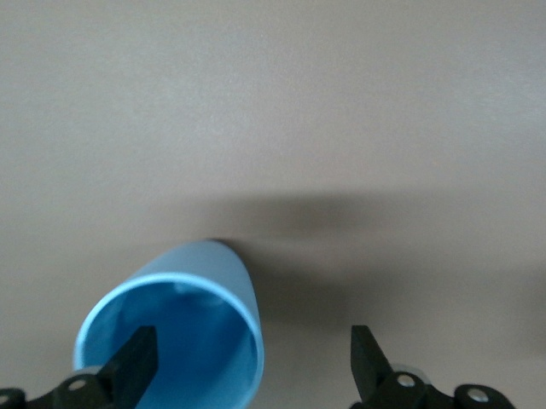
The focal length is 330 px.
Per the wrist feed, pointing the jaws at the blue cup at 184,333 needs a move down.
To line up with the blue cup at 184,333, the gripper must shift left.
